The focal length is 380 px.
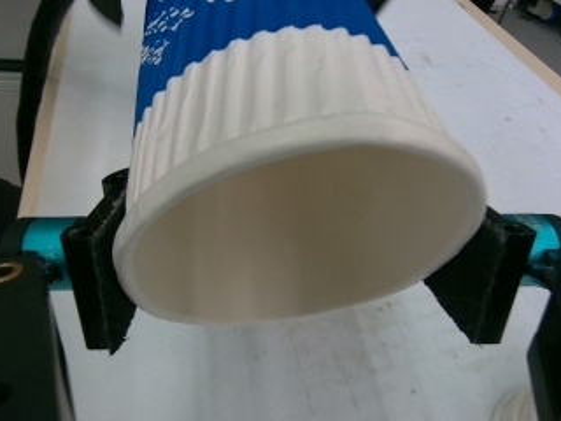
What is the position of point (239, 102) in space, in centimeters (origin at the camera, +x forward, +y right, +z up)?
(6.5, -0.7, 1.9)

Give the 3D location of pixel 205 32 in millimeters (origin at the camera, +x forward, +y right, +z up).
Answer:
(82, -16, 39)

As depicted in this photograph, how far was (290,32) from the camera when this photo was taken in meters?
0.076

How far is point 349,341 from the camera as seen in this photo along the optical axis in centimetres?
21.5

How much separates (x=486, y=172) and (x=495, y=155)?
2.9 cm

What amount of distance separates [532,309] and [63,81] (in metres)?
0.387

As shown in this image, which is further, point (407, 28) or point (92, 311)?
point (407, 28)

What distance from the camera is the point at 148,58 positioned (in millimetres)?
92

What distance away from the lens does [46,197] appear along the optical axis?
0.235 meters

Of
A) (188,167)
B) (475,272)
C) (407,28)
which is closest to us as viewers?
(188,167)

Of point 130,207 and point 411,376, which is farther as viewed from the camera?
point 411,376

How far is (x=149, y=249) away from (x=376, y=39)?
0.066 meters

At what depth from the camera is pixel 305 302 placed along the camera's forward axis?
0.119 metres

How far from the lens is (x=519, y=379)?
8.71 inches

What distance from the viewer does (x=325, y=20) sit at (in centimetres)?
8.0

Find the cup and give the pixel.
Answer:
(290,200)

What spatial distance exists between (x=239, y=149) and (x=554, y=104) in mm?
481

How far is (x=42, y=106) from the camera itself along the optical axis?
287mm
